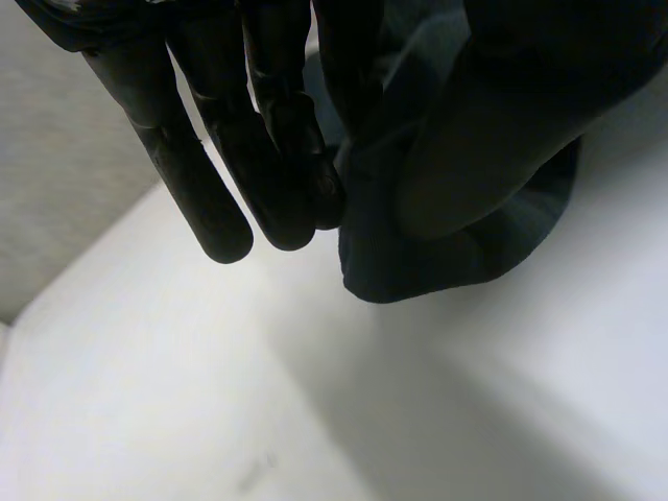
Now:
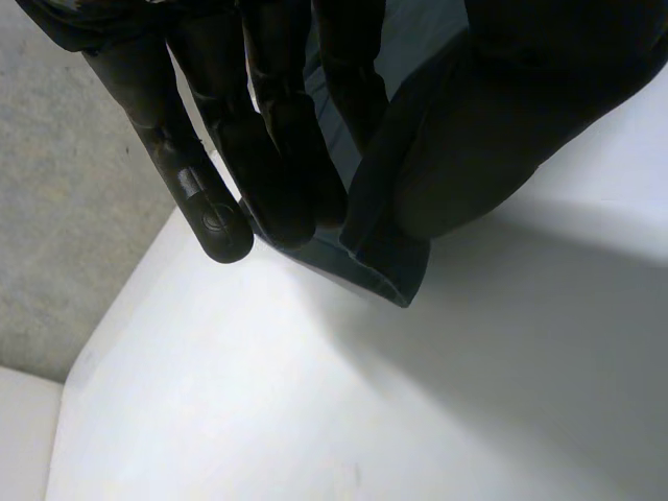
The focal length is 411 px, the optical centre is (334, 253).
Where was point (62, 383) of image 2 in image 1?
[8, 325]
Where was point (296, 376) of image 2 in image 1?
[268, 345]
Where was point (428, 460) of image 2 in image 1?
[356, 405]
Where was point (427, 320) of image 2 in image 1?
[372, 320]
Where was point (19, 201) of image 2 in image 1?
[9, 146]
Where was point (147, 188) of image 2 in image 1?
[136, 160]
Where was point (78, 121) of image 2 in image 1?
[86, 85]
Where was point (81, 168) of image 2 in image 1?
[78, 129]
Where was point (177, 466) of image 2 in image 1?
[151, 402]
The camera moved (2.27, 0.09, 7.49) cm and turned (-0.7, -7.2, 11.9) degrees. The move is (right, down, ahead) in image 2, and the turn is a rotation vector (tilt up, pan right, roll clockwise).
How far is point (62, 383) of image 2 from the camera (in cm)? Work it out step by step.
In image 1: (8, 325)
Lens distortion: small
With the camera's turn undone = (8, 325) rotated by (0.7, 7.2, -11.9) degrees = (104, 369)
Parallax in x = 104 - 62 = 42 px
Pixels from centre = 104 - 334 = -230 px
Depth = (focal length * move right - pixels from centre * move ahead) / parallax = (411 * 2.27 - (-230) * 7.49) / 42 = (932.97 - (-1722.7)) / 42 = 2655.67 / 42 = 63.2 cm
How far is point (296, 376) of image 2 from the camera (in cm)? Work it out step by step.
In image 1: (268, 345)
Lens distortion: small
With the camera's turn undone = (268, 345) rotated by (0.7, 7.2, -11.9) degrees = (339, 345)
Parallax in x = 339 - 296 = 43 px
Pixels from centre = 339 - 334 = 5 px
Depth = (focal length * move right - pixels from centre * move ahead) / parallax = (411 * 2.27 - 5 * 7.49) / 43 = (932.97 - 37.45) / 43 = 895.52 / 43 = 20.8 cm
